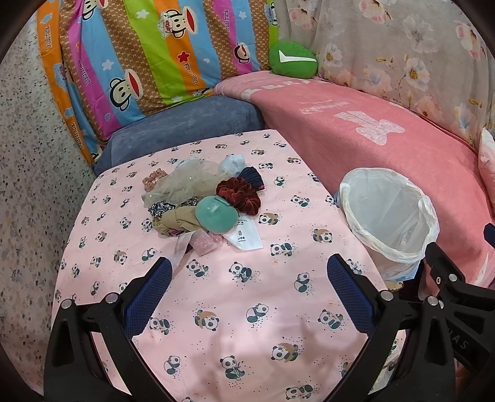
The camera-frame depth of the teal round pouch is 30.0 cm.
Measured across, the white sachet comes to 5.8 cm.
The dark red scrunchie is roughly 8.3 cm across.
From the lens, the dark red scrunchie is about 32.3 cm away.
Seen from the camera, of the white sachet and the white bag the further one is the white bag.
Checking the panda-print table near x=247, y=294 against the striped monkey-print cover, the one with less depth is the panda-print table.
